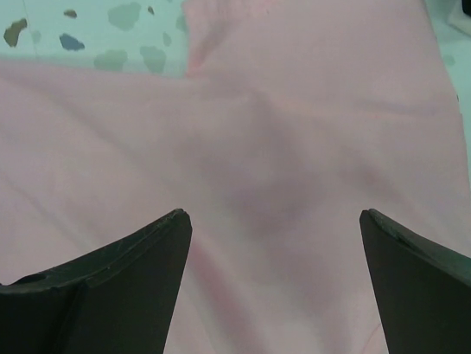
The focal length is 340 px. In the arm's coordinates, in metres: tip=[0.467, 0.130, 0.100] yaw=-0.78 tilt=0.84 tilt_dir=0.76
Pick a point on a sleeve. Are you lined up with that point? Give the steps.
Sleeve: pixel (297, 33)
Going straight down, the gripper lands at: (272, 198)
Offset right in the image ≈ 0.017 m
Offset up in the image ≈ 0.110 m
Image right, in the arm's axes = (cos(yaw), sin(yaw)) = (cos(-0.78), sin(-0.78)) = (0.711, -0.703)
Image up, in the arm's axes = (-sin(yaw), cos(yaw)) = (0.703, 0.711)
Move = offset right × image right + offset up × image up = 0.017 × (0.711, -0.703) + 0.110 × (0.703, 0.711) = (0.089, 0.066) m
Target = tip + move = (0.467, 0.130) + (0.089, 0.066) = (0.556, 0.196) m
Distance to move = √(0.089² + 0.066²) = 0.111 m
Lined up (within 0.02 m)? 0.111 ≥ 0.02, so no
